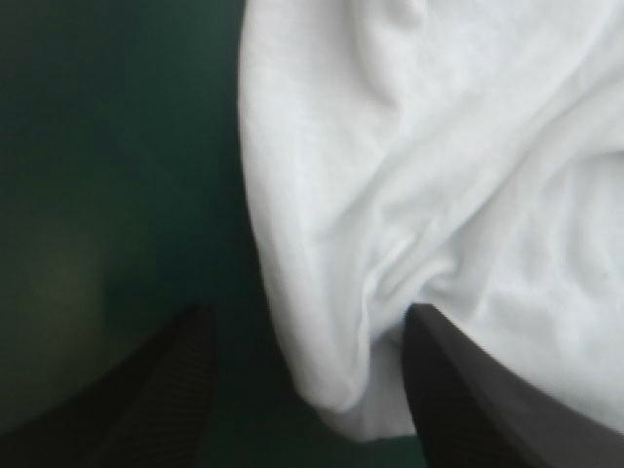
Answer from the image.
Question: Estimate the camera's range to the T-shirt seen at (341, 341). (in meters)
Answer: 0.113 meters.

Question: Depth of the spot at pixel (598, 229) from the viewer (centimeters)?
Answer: 12.6 centimeters.

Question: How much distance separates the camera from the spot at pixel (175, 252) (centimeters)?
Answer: 12.2 centimeters.

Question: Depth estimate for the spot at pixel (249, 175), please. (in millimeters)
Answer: 113 millimeters.

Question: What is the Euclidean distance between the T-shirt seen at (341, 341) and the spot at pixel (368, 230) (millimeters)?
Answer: 27 millimeters.

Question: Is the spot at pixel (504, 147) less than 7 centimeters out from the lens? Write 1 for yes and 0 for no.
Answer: 0

